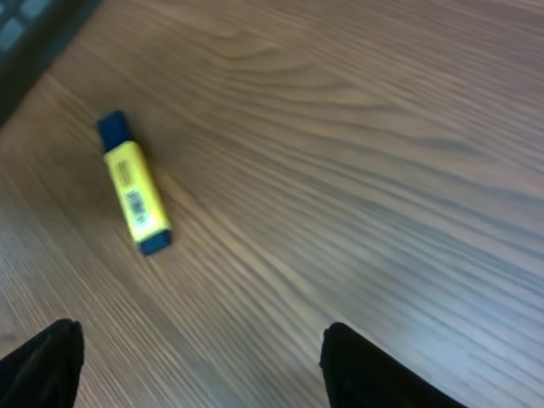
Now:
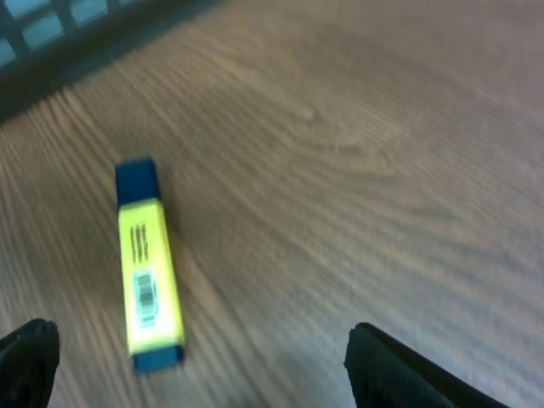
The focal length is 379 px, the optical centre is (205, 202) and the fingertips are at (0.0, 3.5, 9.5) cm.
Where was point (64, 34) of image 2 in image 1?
[25, 30]
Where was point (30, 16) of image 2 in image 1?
out of view
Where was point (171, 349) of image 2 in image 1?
[162, 233]
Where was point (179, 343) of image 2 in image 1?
[166, 229]
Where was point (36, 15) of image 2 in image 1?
out of view
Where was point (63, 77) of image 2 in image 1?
[39, 65]
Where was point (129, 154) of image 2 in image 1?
[104, 110]
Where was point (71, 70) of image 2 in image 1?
[43, 57]
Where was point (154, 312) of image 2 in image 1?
[144, 213]
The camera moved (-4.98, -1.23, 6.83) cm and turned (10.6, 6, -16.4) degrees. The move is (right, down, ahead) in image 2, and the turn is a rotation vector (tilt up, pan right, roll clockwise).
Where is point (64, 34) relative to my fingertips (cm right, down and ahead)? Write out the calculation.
Same point in image 1: (25, 30)
Lens distortion: small
Without the rotation = (25, 30) rotated by (-10.6, -6, 16.4) degrees = (36, 55)
Shift in x = 36 - 64 = -28 px
Pixels from centre = 36 - 205 = -169 px
Depth = (focal length × move right - pixels from centre × move ahead) / shift = (379 × (-4.98) - (-169) × 6.83) / (-28) = (-1887.42 - (-1154.27)) / (-28) = -733.15 / (-28) = 26.2 cm
Right of the camera ≈ -9.8 cm
Down from the camera ≈ -11.8 cm
From the fingertips = (right, down, depth) - fingertips = (-9.8, -11.8, 26.2) - (0.0, 3.5, 9.5) = (-9.8, -15.3, 16.7) cm
Is that point where the fingertips would close? no
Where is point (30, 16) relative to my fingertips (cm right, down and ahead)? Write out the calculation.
Same point in image 1: out of view, so can't triangulate
Estimated depth ≈ 23.6 cm
Right of the camera ≈ -11.0 cm
Down from the camera ≈ -11.7 cm
From the fingertips = (right, down, depth) - fingertips = (-11.0, -11.7, 23.6) - (0.0, 3.5, 9.5) = (-11.0, -15.2, 14.1) cm
Is that point where the fingertips would close? no
